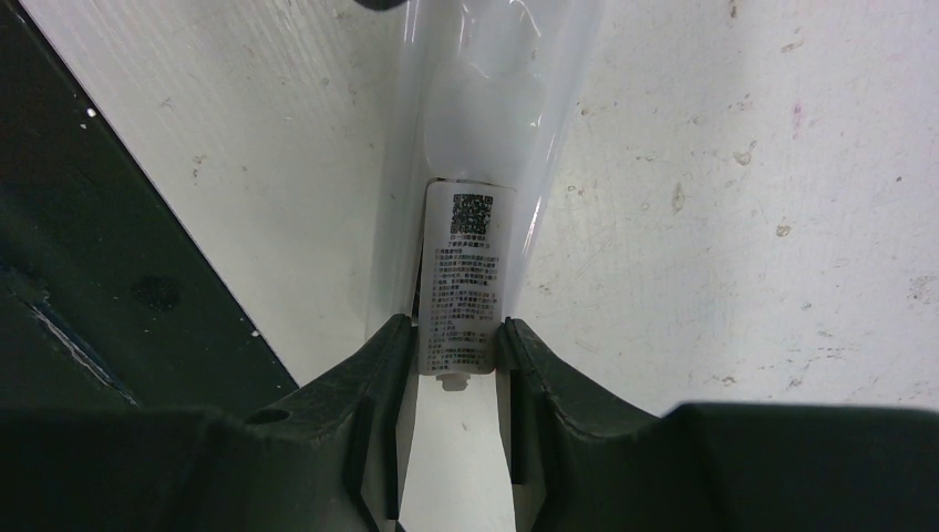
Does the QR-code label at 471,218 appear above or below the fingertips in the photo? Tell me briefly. The QR-code label at 471,218 appears above the fingertips in the photo.
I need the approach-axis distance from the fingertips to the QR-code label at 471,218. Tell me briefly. I'd say 0.9 centimeters.
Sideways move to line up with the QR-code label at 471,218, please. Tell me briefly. About 0.4 centimeters right, I think.
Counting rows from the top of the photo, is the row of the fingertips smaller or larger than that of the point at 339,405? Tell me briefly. The row number is smaller for the fingertips.
